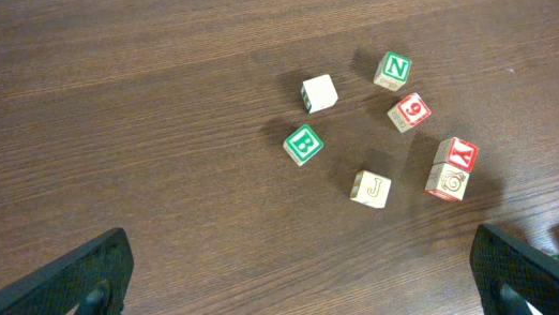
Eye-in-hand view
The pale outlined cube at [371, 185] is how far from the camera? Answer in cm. ~35.8 centimetres
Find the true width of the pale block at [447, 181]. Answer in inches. ~1.4 inches
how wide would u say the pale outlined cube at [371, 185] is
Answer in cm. ~3.7 centimetres
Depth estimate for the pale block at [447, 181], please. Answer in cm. ~36.8 centimetres
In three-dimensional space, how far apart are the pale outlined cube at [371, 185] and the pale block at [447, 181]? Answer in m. ~0.084 metres
